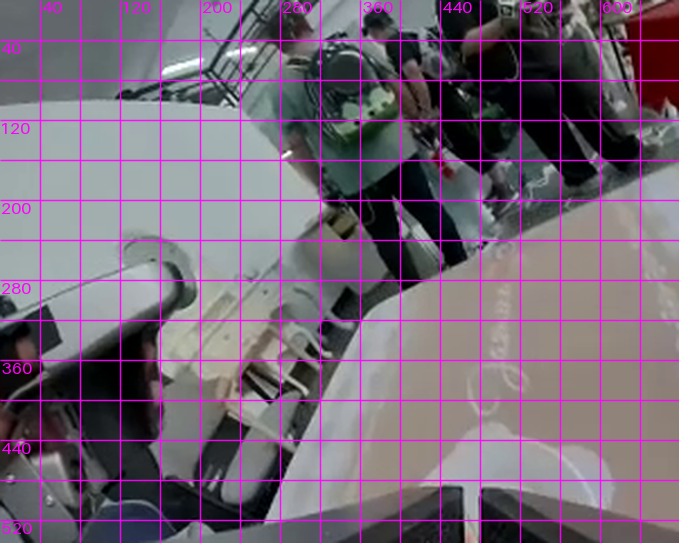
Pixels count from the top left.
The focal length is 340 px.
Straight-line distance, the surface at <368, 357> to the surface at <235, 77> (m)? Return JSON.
{"result_m": 6.14}
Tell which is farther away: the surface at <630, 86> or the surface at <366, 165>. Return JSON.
{"result": "surface at <630, 86>"}
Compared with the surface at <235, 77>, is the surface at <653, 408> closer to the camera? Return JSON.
{"result": true}
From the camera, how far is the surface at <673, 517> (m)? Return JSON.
{"result_m": 0.08}
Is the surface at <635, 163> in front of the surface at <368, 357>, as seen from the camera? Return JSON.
{"result": false}
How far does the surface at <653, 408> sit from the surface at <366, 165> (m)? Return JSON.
{"result_m": 1.58}
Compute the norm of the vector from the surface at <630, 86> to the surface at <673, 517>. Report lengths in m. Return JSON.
{"result_m": 3.69}
